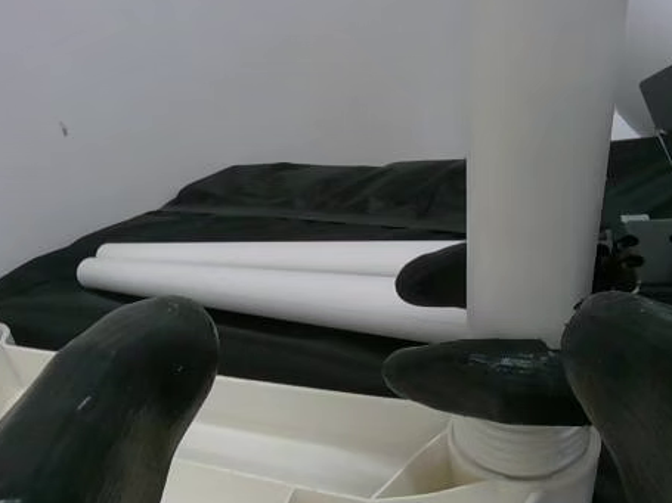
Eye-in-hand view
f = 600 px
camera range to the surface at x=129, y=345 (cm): 8
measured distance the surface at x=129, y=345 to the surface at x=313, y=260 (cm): 35
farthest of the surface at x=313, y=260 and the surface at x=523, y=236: surface at x=313, y=260
